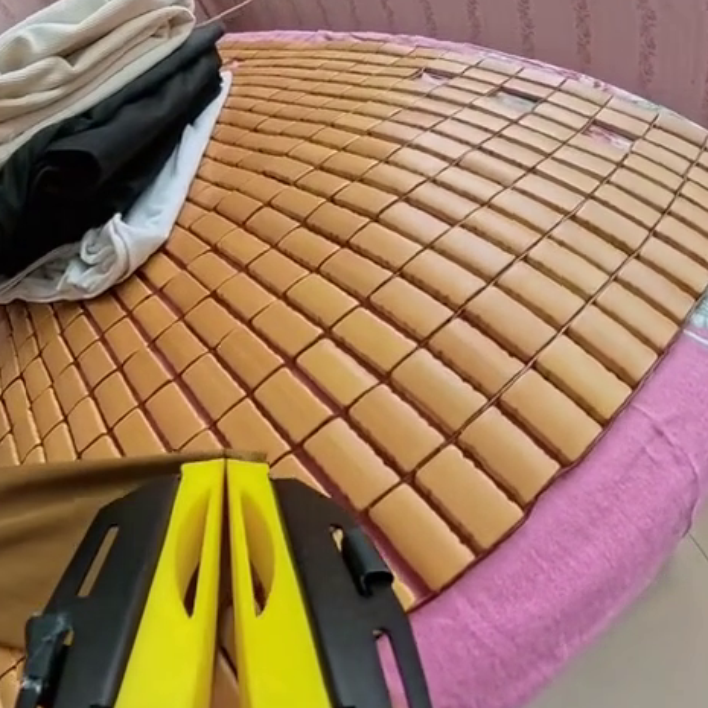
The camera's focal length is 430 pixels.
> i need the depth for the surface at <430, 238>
Roughly 10.4 inches.
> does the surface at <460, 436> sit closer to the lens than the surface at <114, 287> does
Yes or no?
Yes.
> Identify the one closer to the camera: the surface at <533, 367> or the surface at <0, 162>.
The surface at <533, 367>.
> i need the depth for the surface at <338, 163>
Roughly 13.2 inches.
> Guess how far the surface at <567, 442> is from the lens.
Roughly 6.9 inches.
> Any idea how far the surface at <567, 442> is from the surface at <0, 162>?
Roughly 16.9 inches.
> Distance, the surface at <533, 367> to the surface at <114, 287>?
Roughly 12.2 inches.
